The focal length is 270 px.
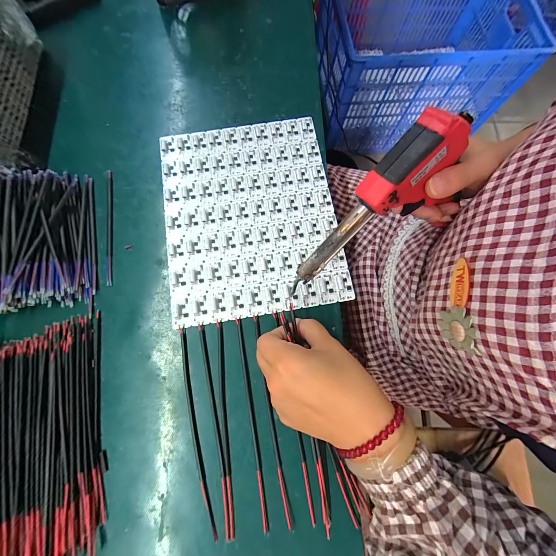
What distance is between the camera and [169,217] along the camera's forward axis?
1.002ft

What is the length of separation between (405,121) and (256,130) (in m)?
0.956

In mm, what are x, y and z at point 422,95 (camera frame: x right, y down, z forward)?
(503, -634, 924)

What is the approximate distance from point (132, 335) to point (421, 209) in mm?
323

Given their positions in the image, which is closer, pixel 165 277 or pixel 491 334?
pixel 491 334

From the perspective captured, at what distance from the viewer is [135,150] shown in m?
0.331

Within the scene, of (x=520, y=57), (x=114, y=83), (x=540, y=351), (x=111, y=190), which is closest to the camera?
(x=540, y=351)

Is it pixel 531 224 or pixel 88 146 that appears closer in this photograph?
pixel 531 224

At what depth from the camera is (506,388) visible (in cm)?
17.6

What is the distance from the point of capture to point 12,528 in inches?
8.77

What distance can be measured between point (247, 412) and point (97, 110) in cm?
42.1

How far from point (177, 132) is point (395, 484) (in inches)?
16.46

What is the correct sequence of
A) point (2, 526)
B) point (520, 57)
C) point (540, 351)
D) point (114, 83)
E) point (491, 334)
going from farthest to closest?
point (520, 57), point (114, 83), point (2, 526), point (491, 334), point (540, 351)

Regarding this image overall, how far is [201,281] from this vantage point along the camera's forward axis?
293 mm

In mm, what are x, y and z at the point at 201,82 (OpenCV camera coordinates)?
(-103, -262, 356)

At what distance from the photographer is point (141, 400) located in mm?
264

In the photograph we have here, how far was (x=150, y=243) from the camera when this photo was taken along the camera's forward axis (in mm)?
303

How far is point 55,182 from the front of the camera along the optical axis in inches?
11.87

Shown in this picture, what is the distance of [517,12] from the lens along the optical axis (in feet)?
3.609

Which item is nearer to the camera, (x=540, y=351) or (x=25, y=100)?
(x=540, y=351)

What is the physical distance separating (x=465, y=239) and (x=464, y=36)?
146.8 centimetres

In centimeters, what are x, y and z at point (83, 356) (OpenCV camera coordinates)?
(-19.7, 7.9, 26.9)

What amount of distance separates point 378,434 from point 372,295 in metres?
0.202
